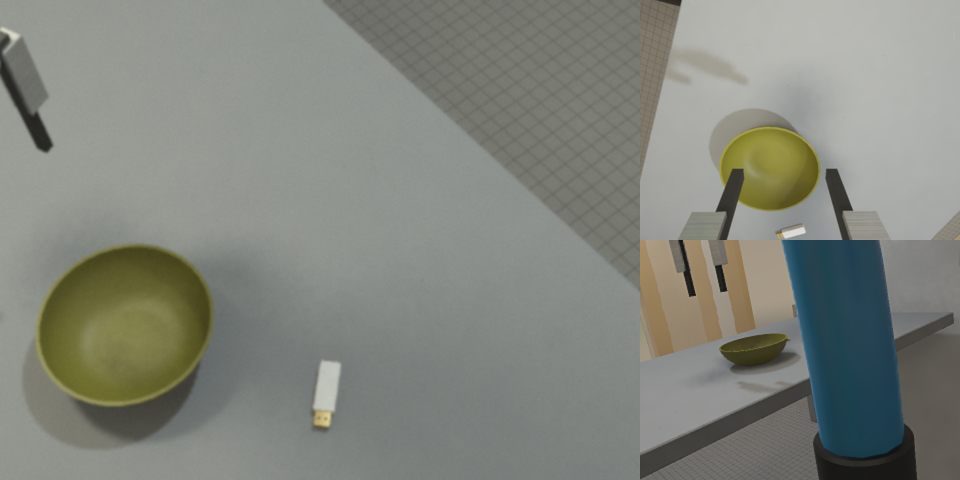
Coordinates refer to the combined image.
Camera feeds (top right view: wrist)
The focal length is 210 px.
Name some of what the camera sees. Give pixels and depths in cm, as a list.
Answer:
- USB stick (791, 231): 38.1 cm
- bowl (772, 167): 33.1 cm

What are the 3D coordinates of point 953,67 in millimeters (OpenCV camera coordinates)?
(204, -70, 293)

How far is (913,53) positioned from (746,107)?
0.233 metres

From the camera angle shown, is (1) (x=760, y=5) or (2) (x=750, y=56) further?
(2) (x=750, y=56)

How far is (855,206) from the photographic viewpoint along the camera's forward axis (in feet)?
1.234

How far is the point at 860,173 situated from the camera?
35.0 centimetres

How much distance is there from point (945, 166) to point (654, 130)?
456 millimetres

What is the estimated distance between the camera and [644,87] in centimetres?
114.2

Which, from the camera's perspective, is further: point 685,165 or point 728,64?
point 685,165

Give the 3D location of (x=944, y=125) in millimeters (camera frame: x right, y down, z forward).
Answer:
(214, 7, 325)

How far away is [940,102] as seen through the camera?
1.021 ft

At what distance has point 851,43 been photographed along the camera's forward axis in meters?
0.272

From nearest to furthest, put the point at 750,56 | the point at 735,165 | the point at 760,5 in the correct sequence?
the point at 760,5, the point at 750,56, the point at 735,165

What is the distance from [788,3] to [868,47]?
0.374ft

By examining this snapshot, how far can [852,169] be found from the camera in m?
0.346

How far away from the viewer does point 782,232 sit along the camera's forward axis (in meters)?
0.381

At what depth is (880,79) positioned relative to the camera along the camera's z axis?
0.958 feet

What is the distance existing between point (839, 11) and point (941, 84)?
174 millimetres
